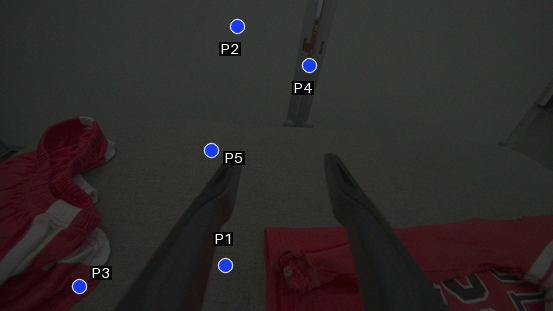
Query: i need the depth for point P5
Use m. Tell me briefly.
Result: Seen from the camera, point P5 lies at a depth of 0.310 meters.
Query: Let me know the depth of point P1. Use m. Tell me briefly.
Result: The camera is separated from point P1 by 0.180 meters.
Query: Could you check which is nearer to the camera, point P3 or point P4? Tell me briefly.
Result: Looking at point P3 and point P4, the camera sits closer to point P3.
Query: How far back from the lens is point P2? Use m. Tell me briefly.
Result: The depth of point P2 is 0.563 meters.
